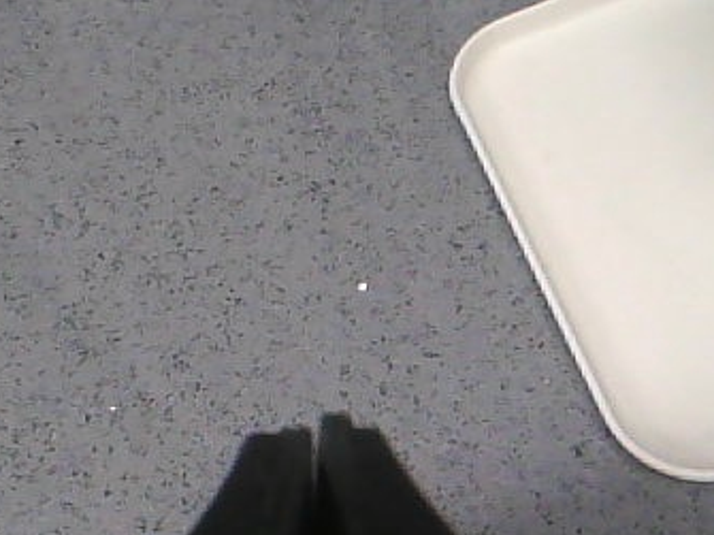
real distance pixel column 638, row 250 to pixel column 152, row 527: 217 mm
shallower of pixel column 550, row 325 and pixel column 165, row 146: Pixel column 550, row 325
pixel column 638, row 250 z distance from camera: 413 mm
range to pixel column 152, row 527: 401 mm
